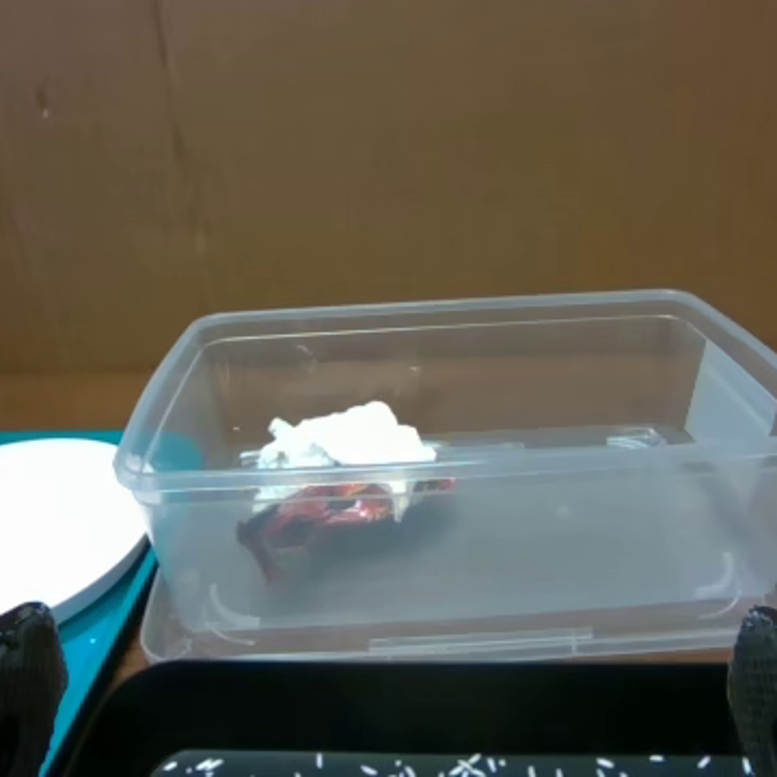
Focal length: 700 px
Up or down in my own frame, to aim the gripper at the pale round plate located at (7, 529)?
Down.
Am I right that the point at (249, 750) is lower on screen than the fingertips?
Yep.
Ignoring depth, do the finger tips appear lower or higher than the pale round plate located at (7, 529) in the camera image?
Lower.
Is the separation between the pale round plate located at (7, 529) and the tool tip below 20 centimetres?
Nope.
